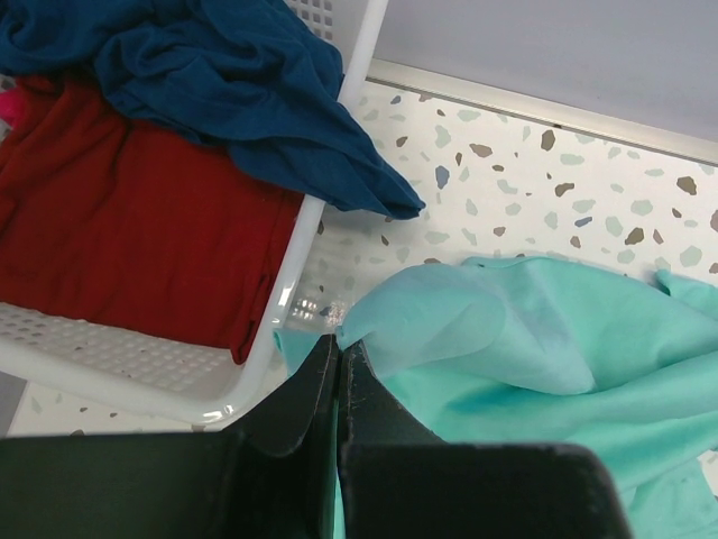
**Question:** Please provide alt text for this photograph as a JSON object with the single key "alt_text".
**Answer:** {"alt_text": "A dark gripper at a piece of turquoise fabric beside a white basket containing dark blue and red fabric."}

**Question:** Can you tell if point (625, 456) is closer to the camera than point (203, 51)? Answer in JSON.
**Answer:** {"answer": false}

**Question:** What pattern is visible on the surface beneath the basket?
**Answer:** The surface has a speckled, terrazzo-like pattern of irregular brown, grey and greenish chips on a pale background.

**Question:** How far into the scene is the white tub at (294, 271), counting from the camera, in cm? Answer in JSON.
**Answer:** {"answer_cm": 27.7}

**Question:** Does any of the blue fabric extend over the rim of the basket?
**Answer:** Yes, part of the blue fabric hangs over the rim of the basket.

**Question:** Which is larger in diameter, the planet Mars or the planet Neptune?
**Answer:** Neptune is considerably larger in diameter than Mars.

**Question:** Depth difference? point (481, 418) vs. point (15, 357). Use cm. Answer in JSON.
**Answer:** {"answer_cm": 7.4}

